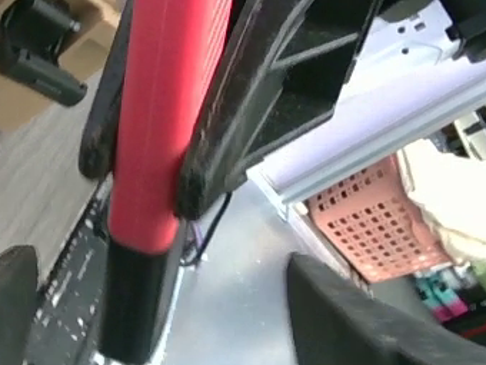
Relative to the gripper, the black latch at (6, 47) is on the left.
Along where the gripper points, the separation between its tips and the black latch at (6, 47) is 18.8 cm.
